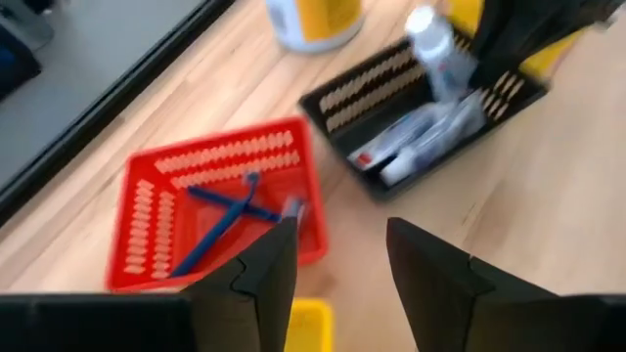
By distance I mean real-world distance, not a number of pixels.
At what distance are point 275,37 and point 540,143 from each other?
0.300 m

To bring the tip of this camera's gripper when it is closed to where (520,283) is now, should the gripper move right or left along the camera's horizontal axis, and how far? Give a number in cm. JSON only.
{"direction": "right", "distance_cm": 3.0}

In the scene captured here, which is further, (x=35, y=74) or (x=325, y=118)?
(x=35, y=74)

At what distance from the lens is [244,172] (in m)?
0.286

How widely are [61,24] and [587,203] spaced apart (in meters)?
2.885

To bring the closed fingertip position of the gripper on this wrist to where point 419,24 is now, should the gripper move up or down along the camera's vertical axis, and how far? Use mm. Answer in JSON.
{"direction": "up", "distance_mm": 113}

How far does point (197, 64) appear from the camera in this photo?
1.254ft

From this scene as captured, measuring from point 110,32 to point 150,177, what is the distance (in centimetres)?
226.9

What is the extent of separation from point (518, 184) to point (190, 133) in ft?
1.015

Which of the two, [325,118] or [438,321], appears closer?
[438,321]

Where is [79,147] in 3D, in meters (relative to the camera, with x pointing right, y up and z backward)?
(-0.258, 0.035, -0.343)

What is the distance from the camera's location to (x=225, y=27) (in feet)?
1.332

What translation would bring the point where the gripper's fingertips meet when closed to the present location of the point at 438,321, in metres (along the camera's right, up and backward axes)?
(0.018, -0.013, 0.038)

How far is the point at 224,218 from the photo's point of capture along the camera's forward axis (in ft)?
0.841

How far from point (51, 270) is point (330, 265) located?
0.827 feet

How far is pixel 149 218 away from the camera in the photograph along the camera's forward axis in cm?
25.4

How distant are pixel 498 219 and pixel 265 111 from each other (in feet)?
0.768

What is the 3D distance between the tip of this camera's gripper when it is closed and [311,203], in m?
0.159

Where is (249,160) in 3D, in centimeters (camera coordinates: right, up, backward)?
(-5.7, 1.6, -27.8)

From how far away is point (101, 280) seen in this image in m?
0.270

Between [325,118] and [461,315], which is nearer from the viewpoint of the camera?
[461,315]

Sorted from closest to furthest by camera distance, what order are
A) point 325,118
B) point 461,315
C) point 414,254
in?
point 461,315 → point 414,254 → point 325,118

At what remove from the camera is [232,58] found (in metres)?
0.377

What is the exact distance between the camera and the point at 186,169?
0.276 m

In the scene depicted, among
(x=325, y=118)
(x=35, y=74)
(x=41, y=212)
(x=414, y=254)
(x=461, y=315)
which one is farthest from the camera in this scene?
(x=35, y=74)

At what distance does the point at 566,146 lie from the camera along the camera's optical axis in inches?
10.17

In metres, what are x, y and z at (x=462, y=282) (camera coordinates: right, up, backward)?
(0.029, -0.020, -0.062)
